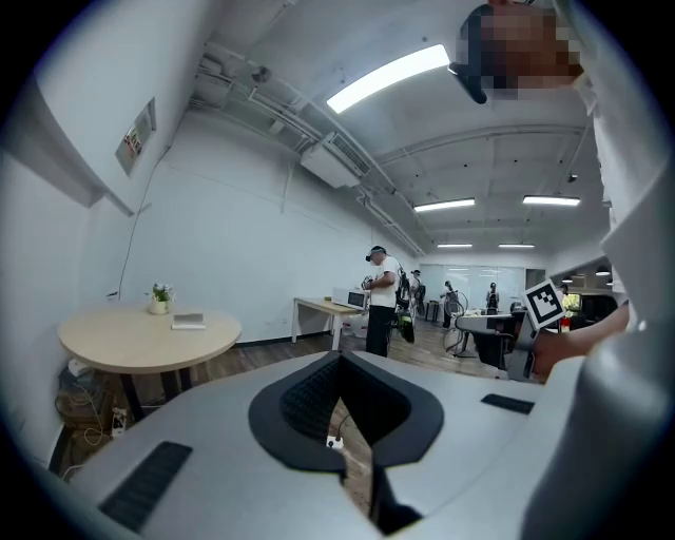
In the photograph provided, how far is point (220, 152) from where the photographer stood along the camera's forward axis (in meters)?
1.52

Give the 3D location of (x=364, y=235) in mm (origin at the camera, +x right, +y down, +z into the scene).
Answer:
(703, -912, 4016)

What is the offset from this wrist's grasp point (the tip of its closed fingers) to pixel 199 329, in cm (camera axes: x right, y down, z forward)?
(-68.8, 23.9, 50.3)

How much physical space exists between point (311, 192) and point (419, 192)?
2967mm

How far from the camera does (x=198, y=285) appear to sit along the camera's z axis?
1513 millimetres

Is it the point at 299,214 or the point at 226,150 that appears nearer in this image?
the point at 226,150

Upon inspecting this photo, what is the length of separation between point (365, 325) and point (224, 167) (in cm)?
356.8

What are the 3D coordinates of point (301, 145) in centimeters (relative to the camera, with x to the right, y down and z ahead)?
(-58.7, -205.1, 214.6)

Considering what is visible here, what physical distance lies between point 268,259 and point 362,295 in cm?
142.1

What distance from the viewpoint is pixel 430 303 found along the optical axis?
5.79m

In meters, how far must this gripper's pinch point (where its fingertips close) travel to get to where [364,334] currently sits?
3.28

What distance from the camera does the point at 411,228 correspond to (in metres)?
5.64

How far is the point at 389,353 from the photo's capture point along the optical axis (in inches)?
96.61

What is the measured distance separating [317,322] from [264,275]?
1338 mm

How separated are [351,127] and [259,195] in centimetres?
178.0

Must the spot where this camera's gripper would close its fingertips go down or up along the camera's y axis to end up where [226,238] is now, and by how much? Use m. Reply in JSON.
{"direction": "up", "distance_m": 0.458}

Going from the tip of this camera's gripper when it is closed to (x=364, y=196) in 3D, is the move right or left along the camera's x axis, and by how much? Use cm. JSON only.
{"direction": "right", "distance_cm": 55.0}

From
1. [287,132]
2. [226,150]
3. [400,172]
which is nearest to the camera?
[226,150]

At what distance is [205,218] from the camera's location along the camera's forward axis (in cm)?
152.8

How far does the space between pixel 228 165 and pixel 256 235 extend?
1.06 metres

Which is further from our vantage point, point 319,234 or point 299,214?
point 319,234

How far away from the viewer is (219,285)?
170.4 centimetres

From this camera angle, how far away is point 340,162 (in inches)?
87.62

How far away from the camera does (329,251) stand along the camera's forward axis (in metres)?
3.11

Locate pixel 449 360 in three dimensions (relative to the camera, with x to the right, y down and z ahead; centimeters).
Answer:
(191.4, 152.4, 215.2)

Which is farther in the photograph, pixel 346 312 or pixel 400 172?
pixel 400 172

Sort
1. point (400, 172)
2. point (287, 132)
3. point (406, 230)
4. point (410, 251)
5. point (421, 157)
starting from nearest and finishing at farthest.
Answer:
point (287, 132)
point (421, 157)
point (400, 172)
point (406, 230)
point (410, 251)
